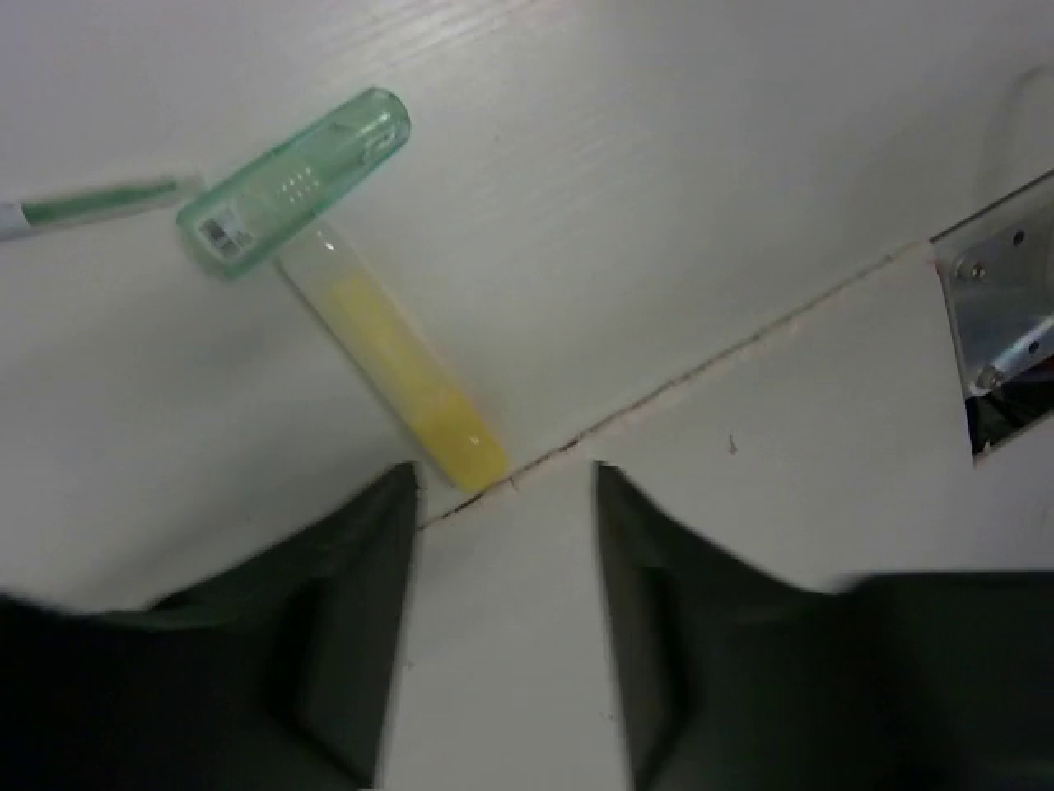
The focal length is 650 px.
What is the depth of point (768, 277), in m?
0.279
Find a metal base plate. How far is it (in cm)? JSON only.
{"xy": [1005, 322], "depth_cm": 31.6}
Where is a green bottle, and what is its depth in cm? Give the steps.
Position in the image: (297, 182)
Edges: (196, 249), (407, 115)
Size in pixels = √((407 - 196)² + (249 - 115)²) = 250 px
Real size ≈ 8.4 cm
Distance from the camera = focal length · real size / size in pixels = 650 · 8.4 / 250 = 21.8 cm
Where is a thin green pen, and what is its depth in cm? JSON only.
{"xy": [83, 206], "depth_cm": 20.8}
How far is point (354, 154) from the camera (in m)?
0.217
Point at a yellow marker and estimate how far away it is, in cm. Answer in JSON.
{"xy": [396, 371], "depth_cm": 24.7}
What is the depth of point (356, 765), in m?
0.097
